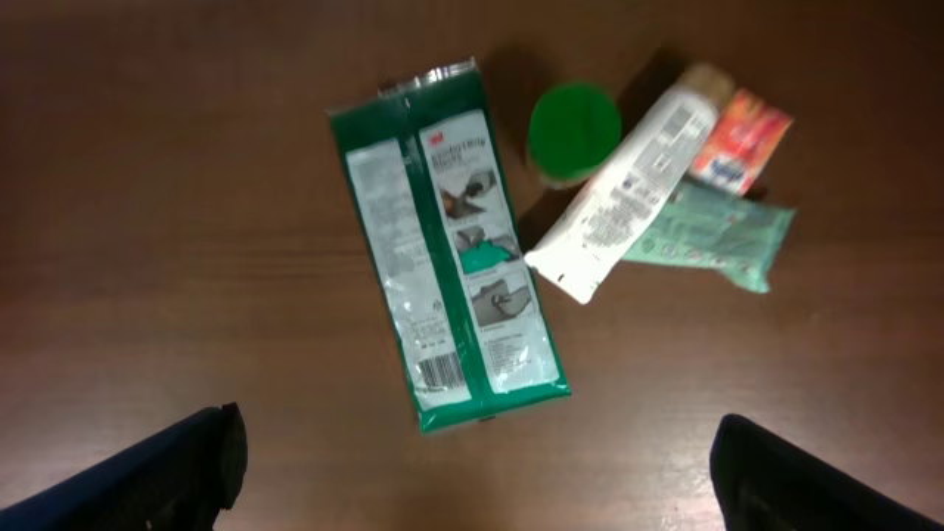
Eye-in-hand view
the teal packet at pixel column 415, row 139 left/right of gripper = left
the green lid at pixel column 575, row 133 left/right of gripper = right
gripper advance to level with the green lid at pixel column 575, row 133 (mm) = 277
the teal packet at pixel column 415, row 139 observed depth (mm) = 421
